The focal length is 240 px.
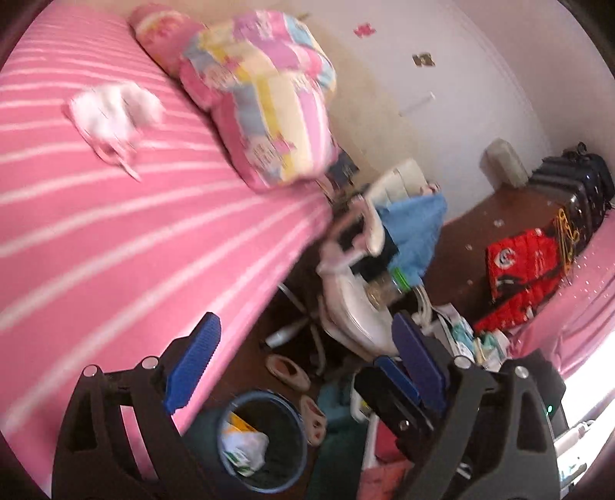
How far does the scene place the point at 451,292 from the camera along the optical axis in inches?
41.33

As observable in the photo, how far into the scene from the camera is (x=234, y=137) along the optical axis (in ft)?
1.87

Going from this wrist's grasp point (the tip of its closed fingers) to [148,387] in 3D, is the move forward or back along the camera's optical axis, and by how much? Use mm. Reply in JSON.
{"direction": "back", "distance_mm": 74}

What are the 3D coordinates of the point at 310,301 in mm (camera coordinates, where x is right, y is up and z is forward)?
(28, -274, 1267)

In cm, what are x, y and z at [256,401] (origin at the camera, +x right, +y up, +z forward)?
(-12.7, -39.4, 52.3)

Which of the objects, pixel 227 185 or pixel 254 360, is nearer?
pixel 227 185

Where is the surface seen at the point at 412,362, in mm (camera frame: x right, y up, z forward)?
(45, -47, 85)

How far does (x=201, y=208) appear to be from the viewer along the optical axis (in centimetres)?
39.7

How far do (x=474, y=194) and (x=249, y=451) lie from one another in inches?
82.35

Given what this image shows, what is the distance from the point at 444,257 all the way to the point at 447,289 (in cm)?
32.1

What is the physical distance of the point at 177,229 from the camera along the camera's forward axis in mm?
319

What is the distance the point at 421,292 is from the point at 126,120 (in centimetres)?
133.5

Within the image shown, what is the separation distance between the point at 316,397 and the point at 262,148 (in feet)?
3.76

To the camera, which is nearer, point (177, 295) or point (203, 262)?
point (177, 295)

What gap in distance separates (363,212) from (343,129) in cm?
99.1

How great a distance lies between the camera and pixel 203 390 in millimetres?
288

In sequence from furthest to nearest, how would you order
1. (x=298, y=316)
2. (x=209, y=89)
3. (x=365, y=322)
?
(x=298, y=316), (x=365, y=322), (x=209, y=89)

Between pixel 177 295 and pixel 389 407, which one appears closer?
pixel 389 407

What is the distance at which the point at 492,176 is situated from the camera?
1415mm

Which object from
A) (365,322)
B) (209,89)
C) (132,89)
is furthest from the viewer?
(365,322)

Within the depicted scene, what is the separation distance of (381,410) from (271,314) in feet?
3.68

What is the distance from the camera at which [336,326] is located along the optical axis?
0.82 meters

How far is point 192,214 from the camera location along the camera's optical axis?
1.211ft

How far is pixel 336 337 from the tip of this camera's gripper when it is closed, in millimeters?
777

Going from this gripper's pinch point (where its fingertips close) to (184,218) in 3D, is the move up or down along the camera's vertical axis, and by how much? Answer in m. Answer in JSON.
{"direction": "up", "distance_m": 0.087}

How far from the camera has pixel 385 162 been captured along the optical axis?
5.278ft

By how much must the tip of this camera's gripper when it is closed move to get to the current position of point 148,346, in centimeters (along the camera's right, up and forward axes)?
(-17.1, -7.0, 7.2)
